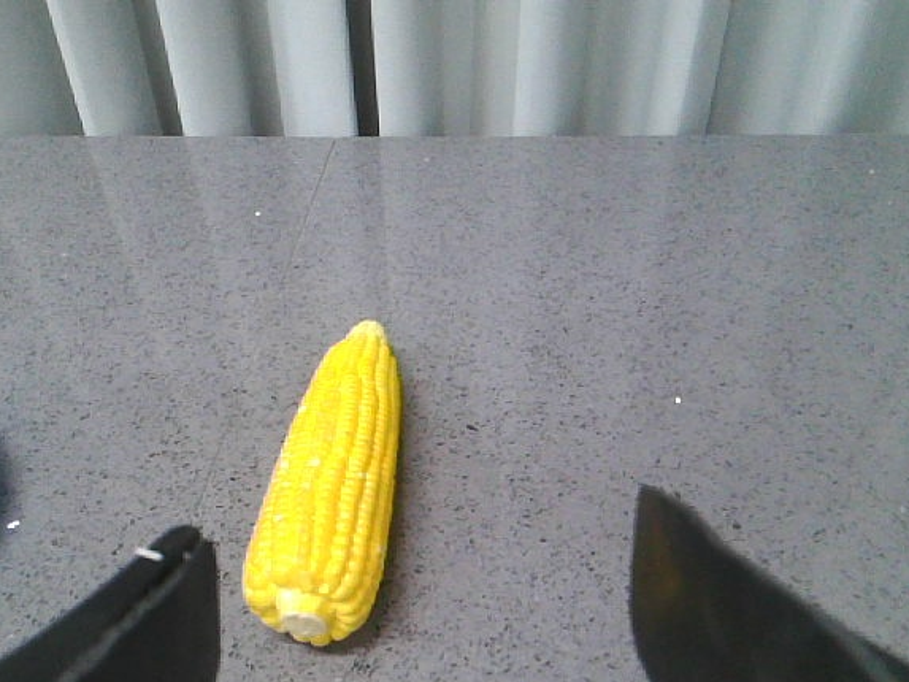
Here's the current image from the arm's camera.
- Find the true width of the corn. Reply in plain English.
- The corn has a width of 4.7cm.
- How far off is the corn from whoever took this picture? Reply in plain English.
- Seen from the camera, the corn lies at a depth of 27.6cm.
